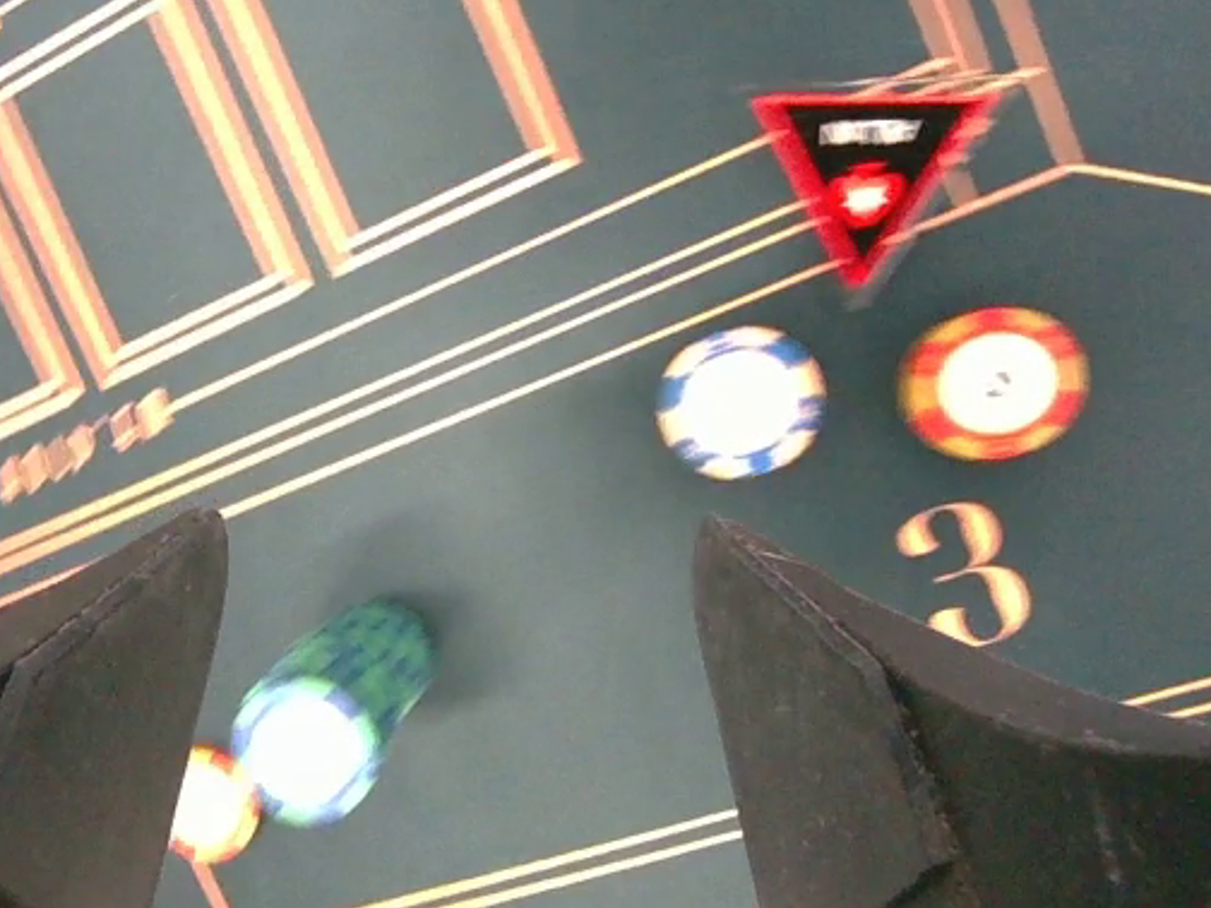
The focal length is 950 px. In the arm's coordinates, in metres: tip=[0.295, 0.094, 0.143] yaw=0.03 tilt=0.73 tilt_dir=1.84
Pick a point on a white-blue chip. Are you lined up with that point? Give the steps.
White-blue chip: pixel (741, 395)
Going straight down, the gripper lands at: (564, 400)
Offset right in the image ~ 0.050 m
Offset up in the image ~ 0.006 m
Image right, in the arm's axes = (cos(yaw), sin(yaw)) = (cos(0.03), sin(0.03)) = (1.000, 0.030)
Image up, in the arm's axes = (-sin(yaw), cos(yaw)) = (-0.030, 1.000)
Move = offset right * image right + offset up * image up = 0.050 * (1.000, 0.030) + 0.006 * (-0.030, 1.000) = (0.050, 0.007) m
Goal = tip + move = (0.295, 0.094) + (0.050, 0.007) = (0.345, 0.101) m
Length of the move = sqrt(0.050**2 + 0.007**2) = 0.050 m
Lined up (within 0.02 m)? 0.050 >= 0.02, so no
